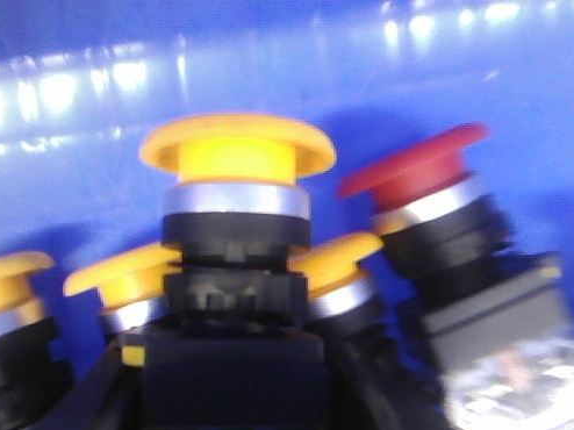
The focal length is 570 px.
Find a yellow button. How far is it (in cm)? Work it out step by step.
Pixel: (329, 266)
Edge pixels: (329, 241), (348, 283)
Size in pixels = √((348 − 329)² + (283 − 241)²) = 46 px
Actual size ≈ 1.1 cm
Distance from the camera = focal length × actual size / size in pixels = 570 × 1.1 / 46 = 13.6 cm
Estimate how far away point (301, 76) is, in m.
0.17
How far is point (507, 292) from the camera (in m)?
0.13
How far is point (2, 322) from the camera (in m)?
0.13
